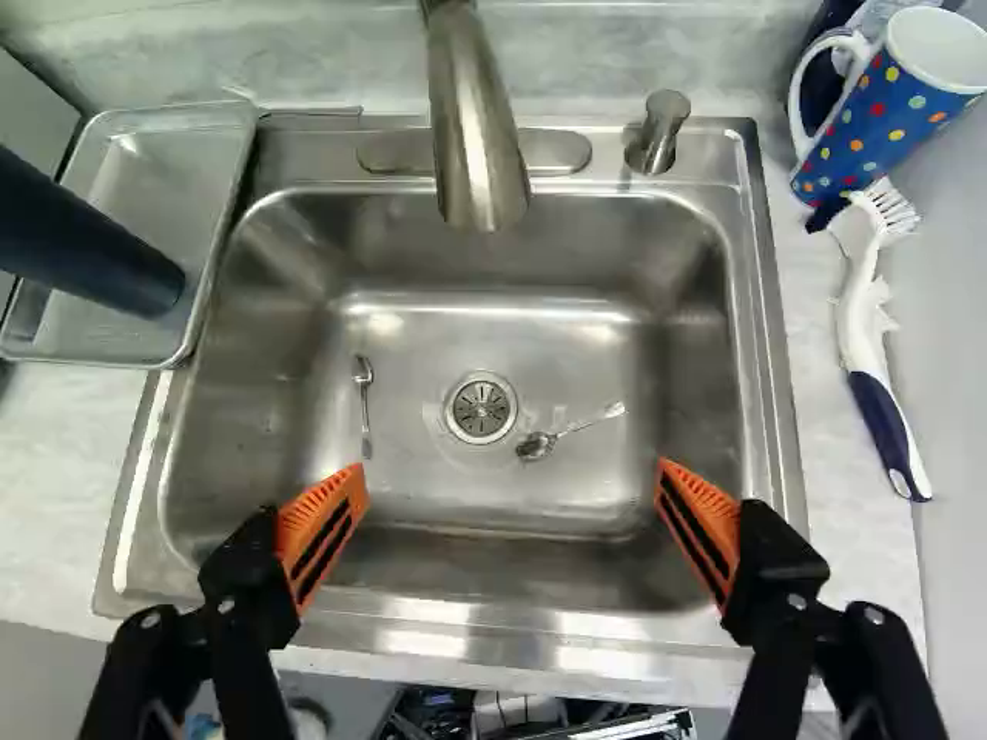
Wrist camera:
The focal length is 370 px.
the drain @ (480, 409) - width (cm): 11.2
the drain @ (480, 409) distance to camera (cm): 57.6
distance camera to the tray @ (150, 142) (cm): 44.2
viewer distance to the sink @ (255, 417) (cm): 43.9
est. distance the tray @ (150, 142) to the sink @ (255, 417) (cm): 36.8
